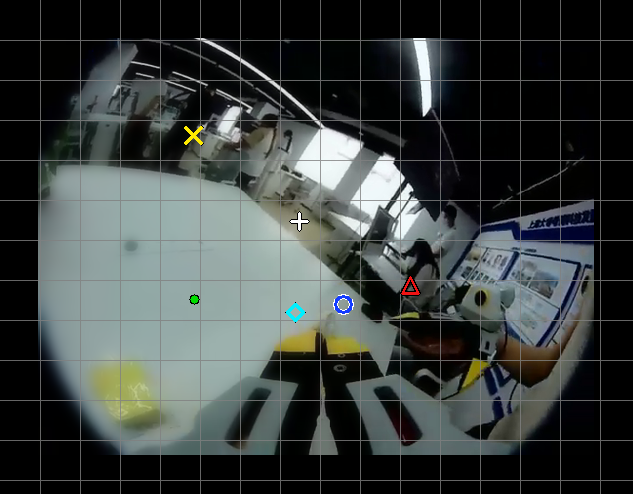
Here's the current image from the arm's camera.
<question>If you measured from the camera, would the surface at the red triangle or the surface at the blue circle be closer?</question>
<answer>the surface at the blue circle</answer>
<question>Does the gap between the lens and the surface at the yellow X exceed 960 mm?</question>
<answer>yes</answer>
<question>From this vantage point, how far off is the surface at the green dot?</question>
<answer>approx. 296 mm</answer>
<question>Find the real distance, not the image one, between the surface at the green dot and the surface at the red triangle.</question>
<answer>approx. 1756 mm</answer>
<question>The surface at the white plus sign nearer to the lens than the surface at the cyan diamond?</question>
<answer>no</answer>
